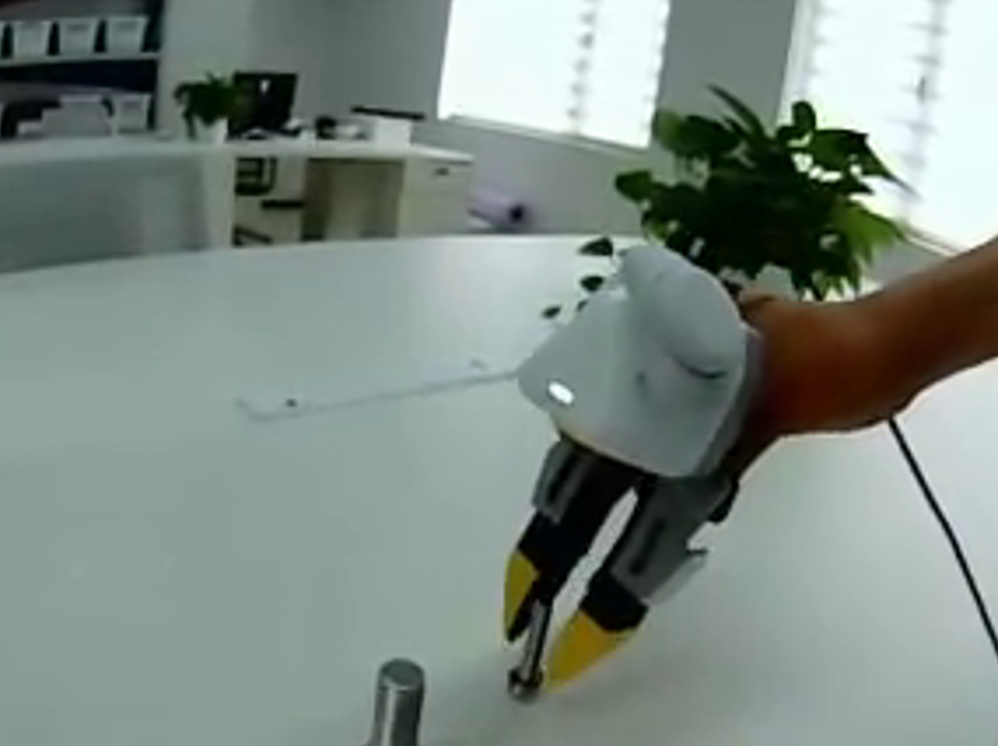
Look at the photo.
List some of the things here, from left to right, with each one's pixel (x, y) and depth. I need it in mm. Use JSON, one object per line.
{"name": "white storage bin", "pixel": [29, 40], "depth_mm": 3714}
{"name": "green potted plant", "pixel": [211, 106], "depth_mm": 3050}
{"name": "green potted plant", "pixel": [744, 197], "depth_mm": 890}

